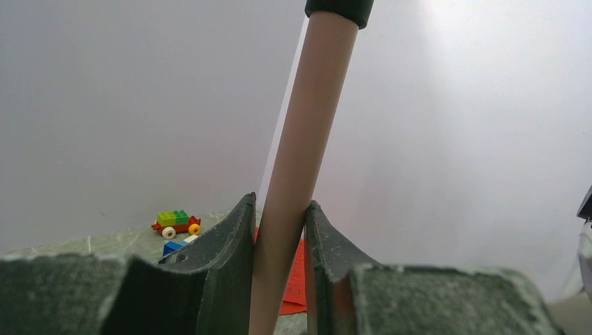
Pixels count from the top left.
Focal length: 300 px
(1) please estimate depth for the point at (509, 26)
(in m)
Solution: 0.610
(2) From the camera, how far is the point at (375, 144)? (in m)
Solution: 0.787
(3) Could you estimate how far the point at (567, 73) is from the camera? (in m)
Solution: 0.562
(4) Find how much deeper the point at (232, 34) is than the point at (116, 45) in this image. (in m)
Solution: 0.178
(5) Give me the range from the camera to the point at (574, 148). (in m)
Solution: 0.561
(6) what is distance of the point at (71, 46) to the camera
(in m)
Solution: 0.498
(7) How far is the point at (232, 34) to the point at (574, 148)? (in m)
Solution: 0.754
